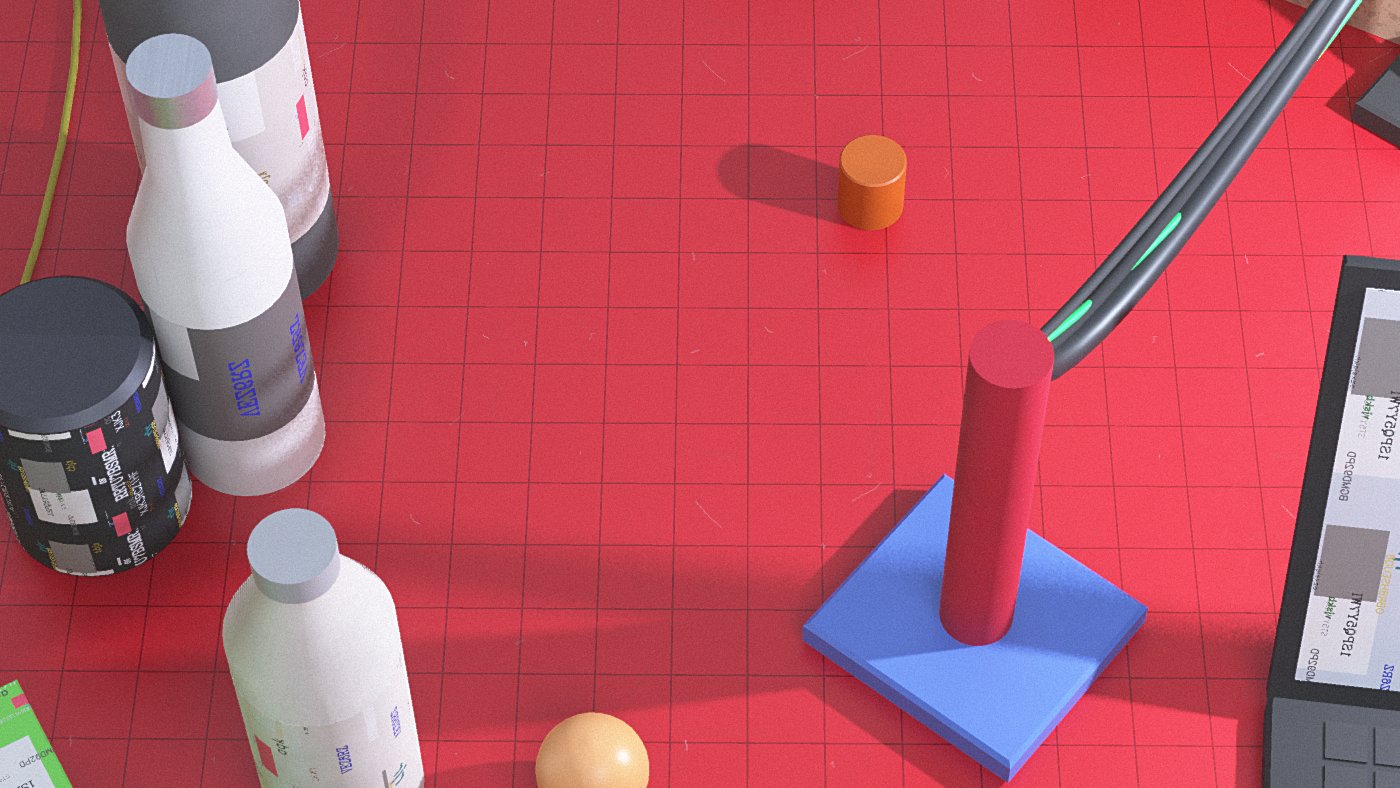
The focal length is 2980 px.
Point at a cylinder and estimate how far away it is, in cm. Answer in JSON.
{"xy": [871, 182], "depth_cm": 127.3}
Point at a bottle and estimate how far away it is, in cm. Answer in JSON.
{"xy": [319, 664], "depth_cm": 102.2}
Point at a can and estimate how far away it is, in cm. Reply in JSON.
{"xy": [86, 429], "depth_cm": 111.5}
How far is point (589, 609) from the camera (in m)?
1.189
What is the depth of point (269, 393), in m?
1.170
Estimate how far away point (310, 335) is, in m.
1.268
